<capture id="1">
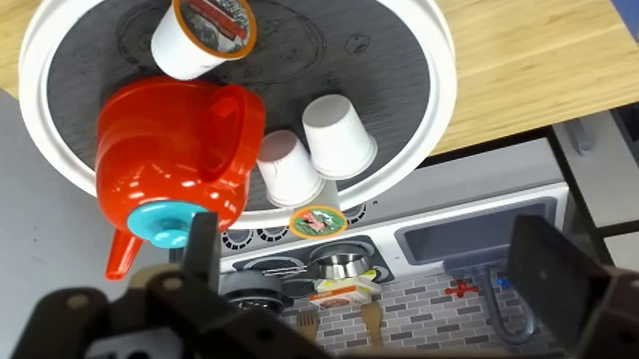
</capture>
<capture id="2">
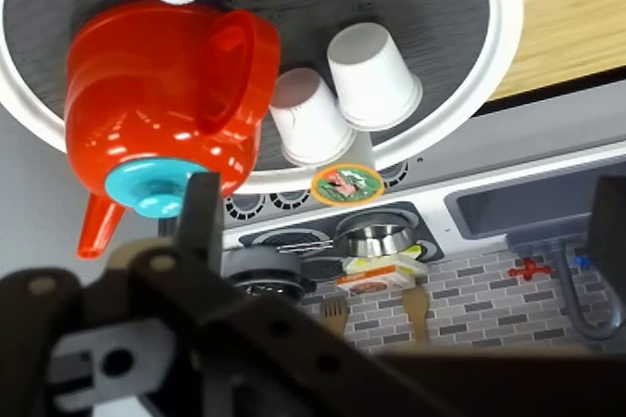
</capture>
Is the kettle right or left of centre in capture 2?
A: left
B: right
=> A: left
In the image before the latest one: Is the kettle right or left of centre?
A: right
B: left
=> B: left
